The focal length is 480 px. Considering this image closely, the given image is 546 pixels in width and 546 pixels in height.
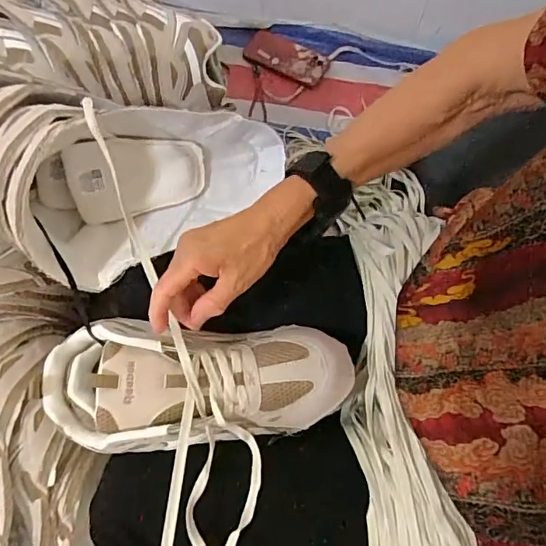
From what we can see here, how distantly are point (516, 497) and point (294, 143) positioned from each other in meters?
0.674

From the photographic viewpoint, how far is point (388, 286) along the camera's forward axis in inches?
16.96

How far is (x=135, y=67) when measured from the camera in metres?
0.583

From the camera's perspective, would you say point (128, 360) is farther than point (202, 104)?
No

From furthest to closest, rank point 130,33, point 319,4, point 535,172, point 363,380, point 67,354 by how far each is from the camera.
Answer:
point 319,4 > point 130,33 > point 363,380 > point 67,354 > point 535,172

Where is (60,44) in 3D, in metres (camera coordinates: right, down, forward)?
(-0.260, -0.279, 0.582)

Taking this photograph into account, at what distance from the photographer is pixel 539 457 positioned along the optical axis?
0.281 metres

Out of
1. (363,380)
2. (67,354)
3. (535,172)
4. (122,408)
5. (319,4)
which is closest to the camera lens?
(535,172)

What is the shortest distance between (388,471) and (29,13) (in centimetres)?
66.6

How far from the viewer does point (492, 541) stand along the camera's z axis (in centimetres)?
30.2

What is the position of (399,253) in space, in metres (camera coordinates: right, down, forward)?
(0.116, -0.017, 0.437)

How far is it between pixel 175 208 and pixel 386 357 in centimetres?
25.4

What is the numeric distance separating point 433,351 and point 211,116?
0.911ft

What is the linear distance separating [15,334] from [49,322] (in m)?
0.038

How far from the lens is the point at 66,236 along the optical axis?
481mm

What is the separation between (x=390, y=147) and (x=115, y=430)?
30.7 cm

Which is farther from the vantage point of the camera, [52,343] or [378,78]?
[378,78]

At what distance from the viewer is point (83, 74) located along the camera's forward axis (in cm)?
59.3

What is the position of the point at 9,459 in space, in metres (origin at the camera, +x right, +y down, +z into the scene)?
(-0.246, 0.174, 0.446)

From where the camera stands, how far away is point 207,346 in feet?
1.363

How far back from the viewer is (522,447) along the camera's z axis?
0.973ft

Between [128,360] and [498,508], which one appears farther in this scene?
[128,360]

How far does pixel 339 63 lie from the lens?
0.902 m
